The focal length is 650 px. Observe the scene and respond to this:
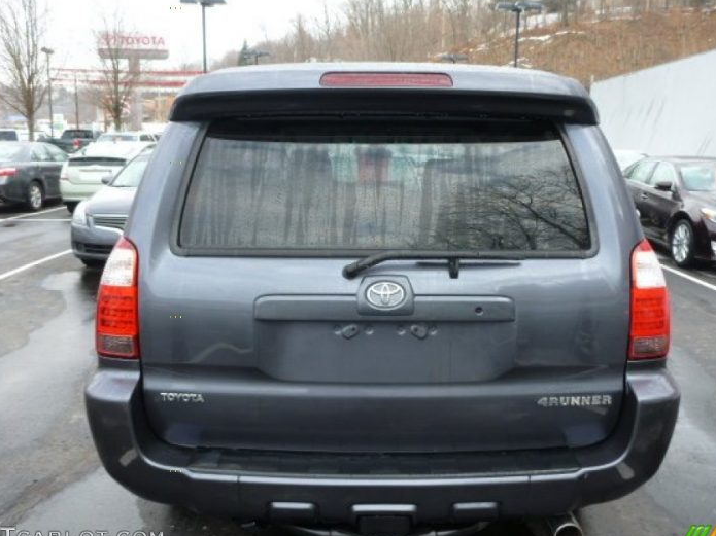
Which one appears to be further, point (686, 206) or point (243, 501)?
point (686, 206)

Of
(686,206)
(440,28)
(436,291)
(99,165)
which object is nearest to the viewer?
(436,291)

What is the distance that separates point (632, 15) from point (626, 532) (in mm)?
78138

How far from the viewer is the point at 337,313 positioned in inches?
80.6

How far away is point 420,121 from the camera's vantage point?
2226mm

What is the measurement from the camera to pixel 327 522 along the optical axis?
209 centimetres

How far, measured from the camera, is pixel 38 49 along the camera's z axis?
29.5 m

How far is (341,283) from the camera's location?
2.06 m

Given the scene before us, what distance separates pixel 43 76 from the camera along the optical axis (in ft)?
102

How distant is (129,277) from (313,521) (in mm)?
997

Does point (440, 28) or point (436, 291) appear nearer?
point (436, 291)

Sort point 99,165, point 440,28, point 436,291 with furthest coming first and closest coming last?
1. point 440,28
2. point 99,165
3. point 436,291

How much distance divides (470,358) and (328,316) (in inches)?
18.8

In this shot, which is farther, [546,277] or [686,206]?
[686,206]

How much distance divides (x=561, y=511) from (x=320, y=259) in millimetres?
1135

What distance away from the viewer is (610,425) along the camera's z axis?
2.17 m

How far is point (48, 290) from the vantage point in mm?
7731

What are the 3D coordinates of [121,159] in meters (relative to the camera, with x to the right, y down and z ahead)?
(-4.99, -2.28, 13.83)

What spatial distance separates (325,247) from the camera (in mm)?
2152

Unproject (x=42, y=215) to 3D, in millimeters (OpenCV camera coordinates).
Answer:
(-6915, -1155, 14466)

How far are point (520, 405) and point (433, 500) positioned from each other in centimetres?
41

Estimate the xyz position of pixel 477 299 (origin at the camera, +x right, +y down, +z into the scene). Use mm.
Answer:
(377, 100, 2040)

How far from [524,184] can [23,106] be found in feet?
113
